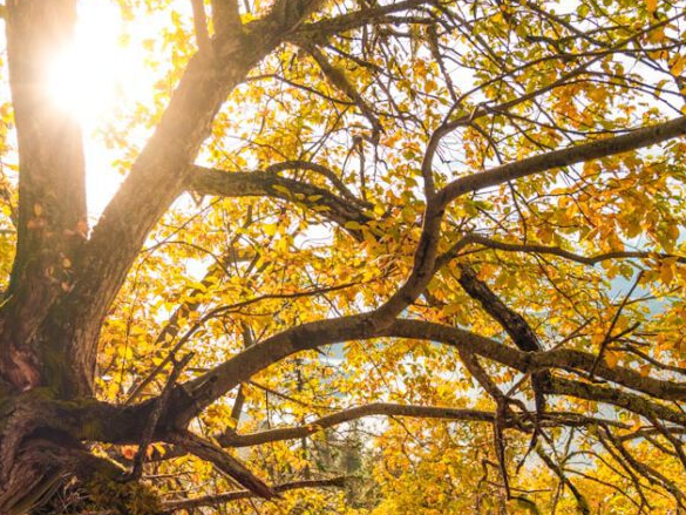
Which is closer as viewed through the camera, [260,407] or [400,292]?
[400,292]

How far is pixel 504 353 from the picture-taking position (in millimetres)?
3136

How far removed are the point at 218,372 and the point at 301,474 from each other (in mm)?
6329

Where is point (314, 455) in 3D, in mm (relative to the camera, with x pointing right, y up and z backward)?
(-594, -4145, -12316)

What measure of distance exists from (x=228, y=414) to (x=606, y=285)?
436 cm

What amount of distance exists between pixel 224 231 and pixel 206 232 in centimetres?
22

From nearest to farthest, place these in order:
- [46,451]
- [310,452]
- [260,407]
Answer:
[46,451], [260,407], [310,452]

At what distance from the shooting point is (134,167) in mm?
3901

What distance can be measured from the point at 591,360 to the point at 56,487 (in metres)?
3.51

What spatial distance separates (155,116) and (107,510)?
4.77 meters

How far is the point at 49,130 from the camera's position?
362cm

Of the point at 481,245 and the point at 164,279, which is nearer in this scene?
the point at 481,245

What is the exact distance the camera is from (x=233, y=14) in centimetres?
412

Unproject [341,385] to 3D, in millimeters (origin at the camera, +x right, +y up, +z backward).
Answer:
(-28, -1859, -8664)

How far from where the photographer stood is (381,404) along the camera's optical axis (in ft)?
13.0

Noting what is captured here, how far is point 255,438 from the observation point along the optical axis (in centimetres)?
400

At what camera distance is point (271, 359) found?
3524 millimetres

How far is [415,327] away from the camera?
3.36m

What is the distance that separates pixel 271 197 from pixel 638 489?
3.28 m

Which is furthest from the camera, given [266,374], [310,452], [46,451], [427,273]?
[310,452]

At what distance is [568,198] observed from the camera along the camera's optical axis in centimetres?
393

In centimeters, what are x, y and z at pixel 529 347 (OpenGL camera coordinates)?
(123, -61, -412)

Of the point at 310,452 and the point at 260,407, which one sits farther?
the point at 310,452
